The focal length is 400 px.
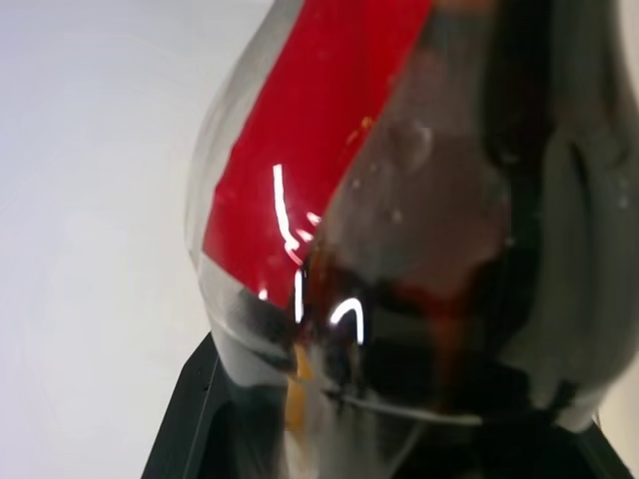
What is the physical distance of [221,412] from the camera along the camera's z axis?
6.4 cm

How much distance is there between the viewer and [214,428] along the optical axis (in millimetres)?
61

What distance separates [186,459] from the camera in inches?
2.24
